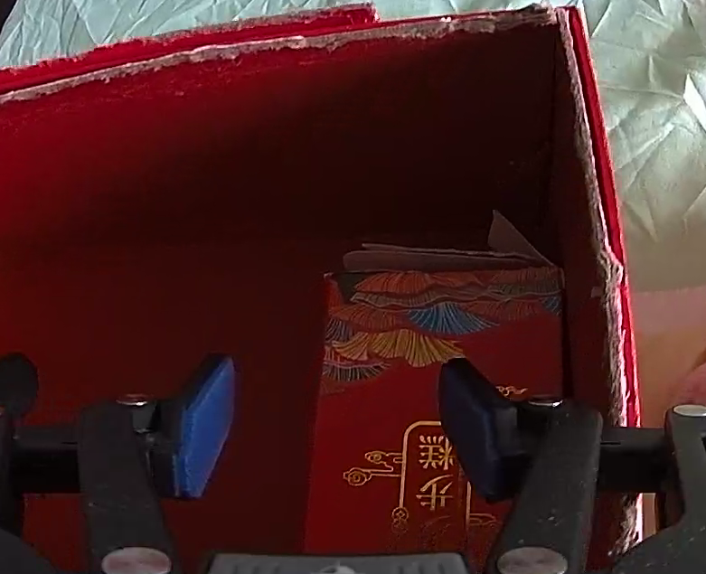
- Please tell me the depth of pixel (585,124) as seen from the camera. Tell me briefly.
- Somewhere near 141 millimeters.
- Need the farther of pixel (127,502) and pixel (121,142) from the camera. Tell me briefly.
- It would be pixel (121,142).
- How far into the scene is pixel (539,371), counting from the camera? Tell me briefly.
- Looks like 207 millimeters.
